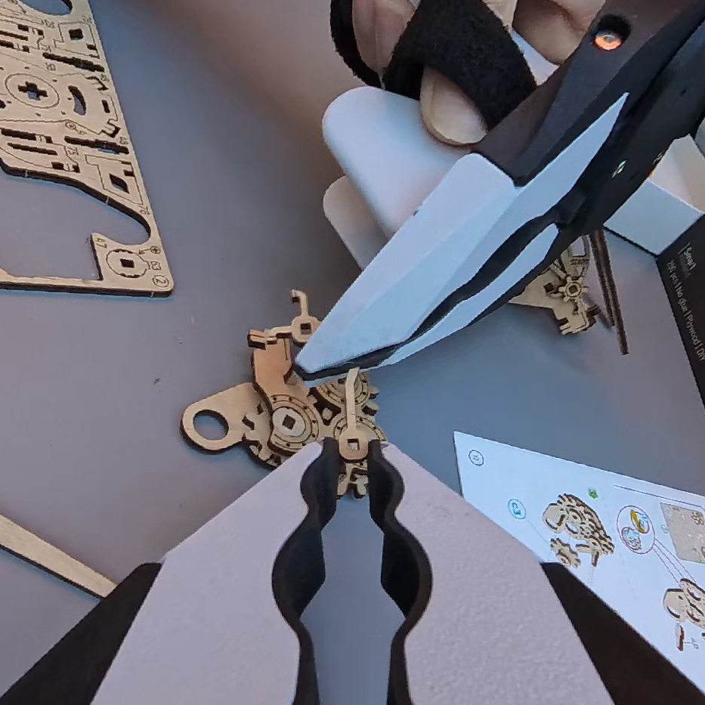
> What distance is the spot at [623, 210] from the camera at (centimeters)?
37.3 centimeters
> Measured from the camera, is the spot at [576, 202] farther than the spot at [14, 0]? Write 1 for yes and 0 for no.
0
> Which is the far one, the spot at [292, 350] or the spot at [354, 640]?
the spot at [292, 350]
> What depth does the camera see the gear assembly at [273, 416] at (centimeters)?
17.3 centimeters
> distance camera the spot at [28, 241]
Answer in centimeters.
18.9 centimeters
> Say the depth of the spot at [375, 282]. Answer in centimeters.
15.5 centimeters
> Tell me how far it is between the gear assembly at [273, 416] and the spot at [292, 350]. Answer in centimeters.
3.8 centimeters
